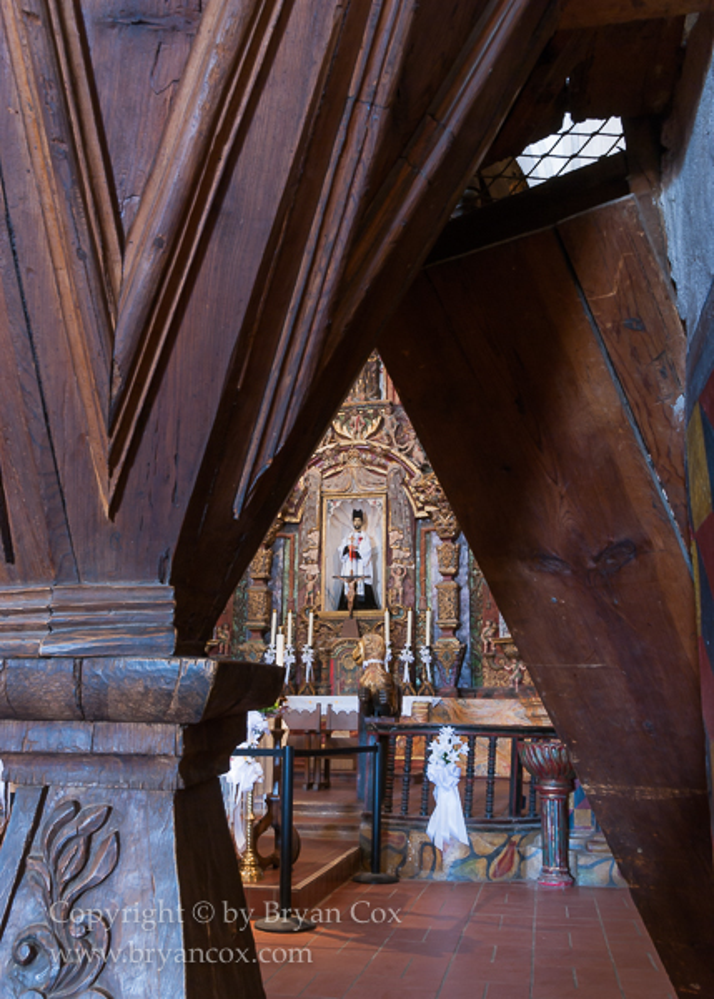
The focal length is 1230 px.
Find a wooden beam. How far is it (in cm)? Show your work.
Position in the image: (634, 332)
Edge pixels: (601, 208), (684, 541)
Size in the image = sqrt((684 - 601)^2 + (541 - 208)^2) = 343 px
Real size: about 113.7 cm
Distance from the camera = focal length * real size / size in the image = 1230 * 113.7 / 343 = 407.7 cm
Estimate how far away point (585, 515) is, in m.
4.141
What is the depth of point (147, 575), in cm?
349.8
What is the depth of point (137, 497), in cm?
349.5
